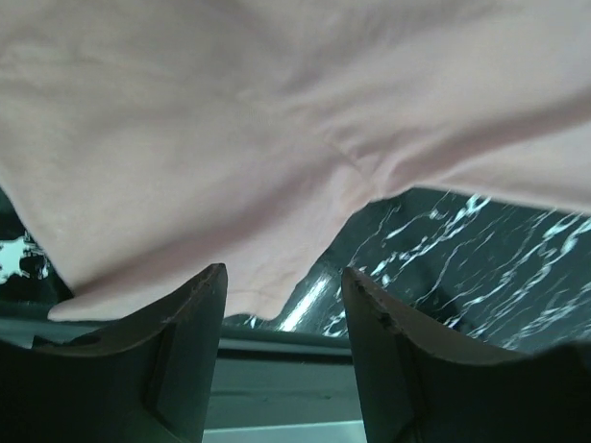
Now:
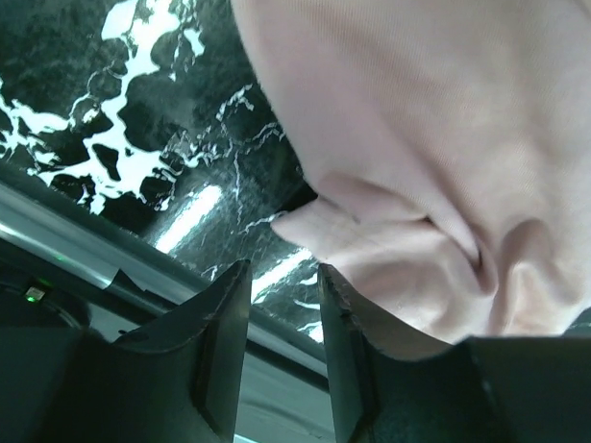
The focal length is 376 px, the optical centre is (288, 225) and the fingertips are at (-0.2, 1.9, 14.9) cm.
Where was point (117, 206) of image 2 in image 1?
[8, 287]
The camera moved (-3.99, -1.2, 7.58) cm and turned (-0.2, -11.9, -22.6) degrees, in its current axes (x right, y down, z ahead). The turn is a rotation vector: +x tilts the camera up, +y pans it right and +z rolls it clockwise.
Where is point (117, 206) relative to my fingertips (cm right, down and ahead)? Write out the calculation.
Same point in image 1: (8, 287)
Lens distortion: small
Corrected for the turn = (8, 287) rotated by (0.2, 11.9, 22.6) degrees = (111, 193)
Parallax in y = 193 - 206 = -13 px
Pixels from centre = 193 - 225 = -32 px
Depth = (focal length * move down - pixels from centre * move ahead) / parallax = (376 * (-1.2) - (-32) * 7.58) / (-13) = (-451.2 - (-242.56)) / (-13) = -208.64 / (-13) = 16.0 cm
Right of the camera = (x - centre x) * depth / focal length = (117 - 288) * 16.0 / 376 = -7.3 cm
Down from the camera = (y - centre y) * depth / focal length = (206 - 225) * 16.0 / 376 = -0.8 cm
Offset = (right, down, depth) - fingertips = (-7.3, -0.8, 16.0) - (-0.2, 1.9, 14.9) = (-7.1, -2.7, 1.1) cm
If I closed now, would that point be between the fingertips? no
